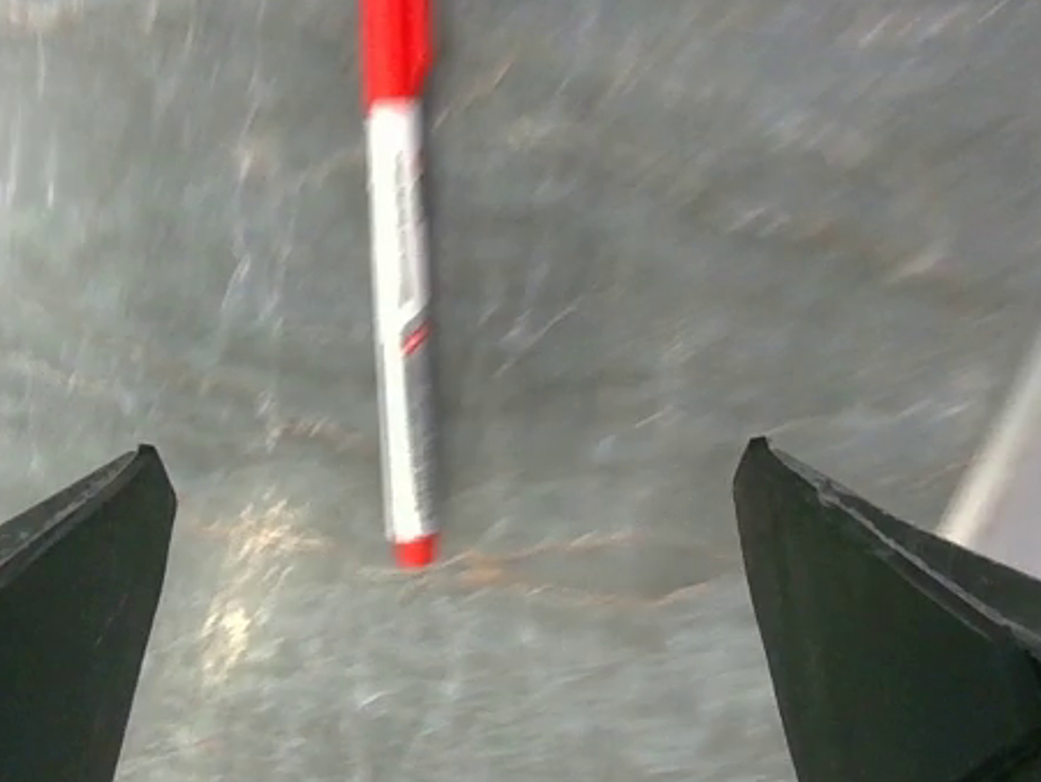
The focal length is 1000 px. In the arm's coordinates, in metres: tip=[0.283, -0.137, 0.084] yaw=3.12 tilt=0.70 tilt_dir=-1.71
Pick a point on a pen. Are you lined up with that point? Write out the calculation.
Pen: at (405, 260)
Where the gripper would land if lowered straight down: (426, 366)
Offset right in the picture ≈ -0.004 m
Offset up in the picture ≈ 0.023 m
Picture right, in the arm's axes = (cos(yaw), sin(yaw)) = (cos(3.12), sin(3.12)) = (-1.000, 0.022)
Picture up, in the arm's axes = (-sin(yaw), cos(yaw)) = (-0.022, -1.000)
Move = offset right × picture right + offset up × picture up = -0.004 × (-1.000, 0.022) + 0.023 × (-0.022, -1.000) = (0.003, -0.023) m
Target = tip + move = (0.283, -0.137) + (0.003, -0.023) = (0.286, -0.160) m
Distance to move = √(0.003² + (-0.023)²) = 0.023 m
Lined up (within 0.02 m)? 0.023 ≥ 0.02, so no
